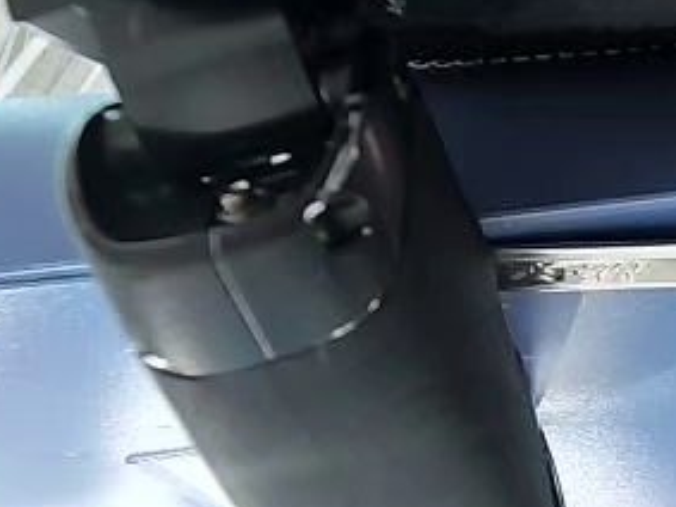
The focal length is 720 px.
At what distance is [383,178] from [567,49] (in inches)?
1.47

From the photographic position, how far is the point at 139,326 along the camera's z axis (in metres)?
0.072

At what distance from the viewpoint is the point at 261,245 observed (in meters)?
0.063

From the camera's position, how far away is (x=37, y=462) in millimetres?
138

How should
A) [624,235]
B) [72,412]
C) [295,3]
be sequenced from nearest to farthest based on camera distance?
[295,3]
[624,235]
[72,412]

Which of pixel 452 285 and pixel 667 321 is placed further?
pixel 667 321

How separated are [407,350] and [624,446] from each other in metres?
0.063

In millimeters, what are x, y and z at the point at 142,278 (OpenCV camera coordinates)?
(-17, 2, 69)

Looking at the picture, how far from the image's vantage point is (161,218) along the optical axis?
6.9 cm

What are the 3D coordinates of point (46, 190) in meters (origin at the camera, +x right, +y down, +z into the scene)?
(-0.040, -0.009, 0.113)

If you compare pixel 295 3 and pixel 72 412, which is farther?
pixel 72 412

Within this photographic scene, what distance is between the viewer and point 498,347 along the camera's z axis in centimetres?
7.6

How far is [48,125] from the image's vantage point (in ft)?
0.387

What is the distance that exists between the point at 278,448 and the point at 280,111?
0.034m

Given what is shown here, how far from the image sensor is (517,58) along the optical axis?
0.090 meters

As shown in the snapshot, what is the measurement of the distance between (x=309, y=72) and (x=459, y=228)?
22mm

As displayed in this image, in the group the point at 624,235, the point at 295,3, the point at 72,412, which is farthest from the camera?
the point at 72,412

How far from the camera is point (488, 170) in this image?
0.086m

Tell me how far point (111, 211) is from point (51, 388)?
6.3cm

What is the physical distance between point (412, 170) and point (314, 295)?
0.048 ft

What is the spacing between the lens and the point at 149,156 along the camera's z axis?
7.4 centimetres

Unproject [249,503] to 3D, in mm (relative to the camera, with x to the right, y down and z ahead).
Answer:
(-9, 27, 81)
